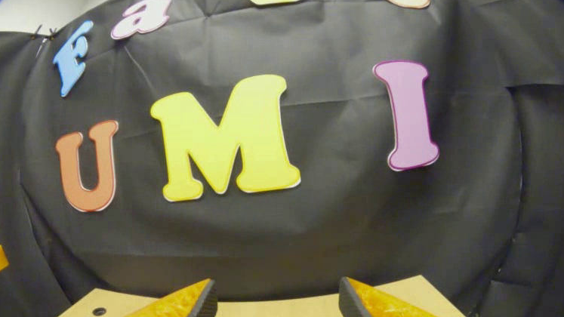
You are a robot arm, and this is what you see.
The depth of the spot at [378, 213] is 0.719 m.
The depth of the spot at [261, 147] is 0.713 m.
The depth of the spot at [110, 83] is 0.707 m.
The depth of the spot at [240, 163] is 0.720 m.
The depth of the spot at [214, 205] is 0.710 m.
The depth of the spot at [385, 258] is 0.725 m.
